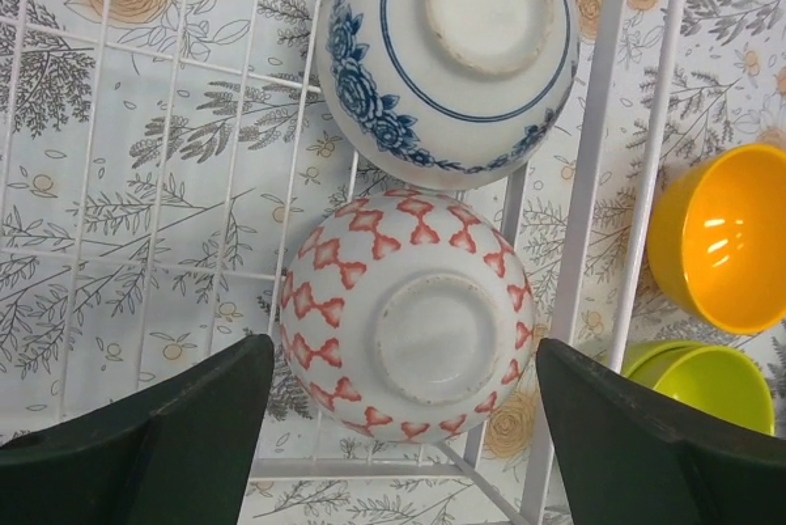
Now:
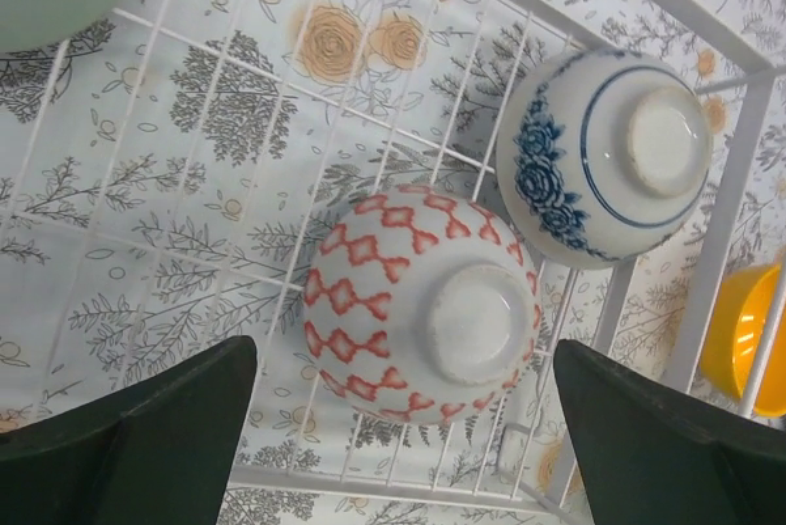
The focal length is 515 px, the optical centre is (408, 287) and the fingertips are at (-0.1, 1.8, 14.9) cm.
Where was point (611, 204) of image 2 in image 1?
[436, 100]
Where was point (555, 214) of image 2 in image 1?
[381, 126]
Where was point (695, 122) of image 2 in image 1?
out of view
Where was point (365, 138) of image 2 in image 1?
[187, 82]
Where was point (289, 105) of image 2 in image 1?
[86, 59]
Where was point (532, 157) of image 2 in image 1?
[341, 62]
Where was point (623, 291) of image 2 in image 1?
[517, 208]
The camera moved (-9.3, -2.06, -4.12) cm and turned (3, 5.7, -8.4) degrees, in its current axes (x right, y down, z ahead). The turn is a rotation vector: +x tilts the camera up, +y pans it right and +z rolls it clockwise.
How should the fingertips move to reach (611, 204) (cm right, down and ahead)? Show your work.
In image 1: (436, 100)
Lens distortion: small
With the camera's turn undone = (436, 100) rotated by (-3, -5.7, 8.4) degrees = (409, 133)
Parallax in x = 409 − 611 = -202 px
Pixels from centre = 409 − 408 = 1 px
Depth = (focal length × move right − pixels from centre × move ahead) ÷ parallax = (515 × (-9.3) − 1 × (-4.12)) ÷ (-202) = (-4789.5 − (-4.12)) ÷ (-202) = -4785.38 ÷ (-202) = 23.7 cm
Right of the camera = (x − centre x) × depth ÷ focal length = (611 − 408) × 23.7 ÷ 515 = 9.3 cm
Down from the camera = (y − centre y) × depth ÷ focal length = (204 − 287) × 23.7 ÷ 515 = -3.8 cm
From the fingertips = (right, down, depth) − fingertips = (9.3, -3.8, 23.7) − (-0.1, 1.8, 14.9) = (9.4, -5.6, 8.8) cm
Between the fingers? no
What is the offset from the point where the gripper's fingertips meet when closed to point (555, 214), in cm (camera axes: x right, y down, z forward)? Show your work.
In image 1: (381, 126)
Lens distortion: small
With the camera's turn undone = (381, 126) rotated by (-3, -5.7, 8.4) degrees = (352, 148)
Parallax in x = 352 − 555 = -203 px
Pixels from centre = 352 − 408 = -56 px
Depth = (focal length × move right − pixels from centre × move ahead) ÷ parallax = (515 × (-9.3) − (-56) × (-4.12)) ÷ (-203) = (-4789.5 − 230.72) ÷ (-203) = -5020.22 ÷ (-203) = 24.7 cm
Right of the camera = (x − centre x) × depth ÷ focal length = (555 − 408) × 24.7 ÷ 515 = 7.1 cm
Down from the camera = (y − centre y) × depth ÷ focal length = (214 − 287) × 24.7 ÷ 515 = -3.5 cm
From the fingertips = (right, down, depth) − fingertips = (7.1, -3.5, 24.7) − (-0.1, 1.8, 14.9) = (7.2, -5.3, 9.8) cm
Between the fingers? no
